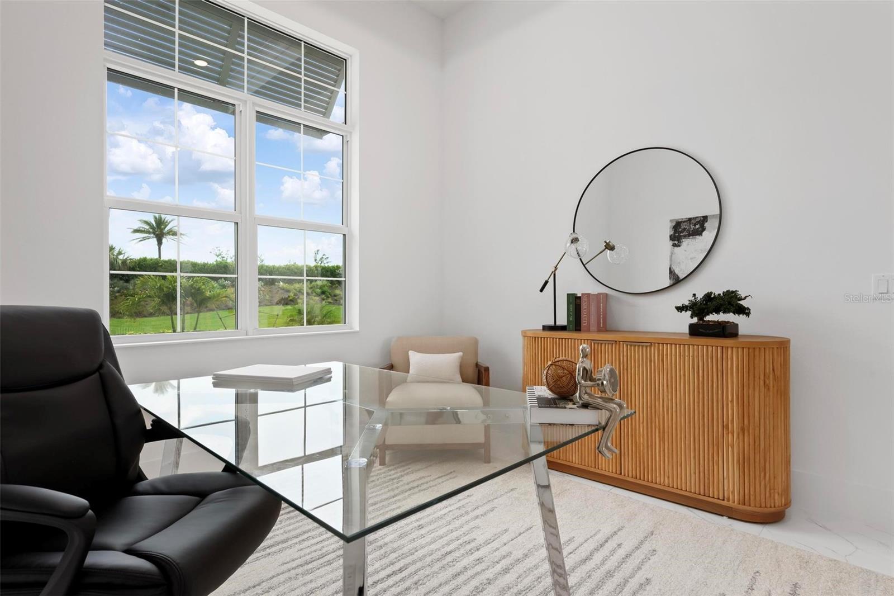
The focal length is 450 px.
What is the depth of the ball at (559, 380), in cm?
120.2
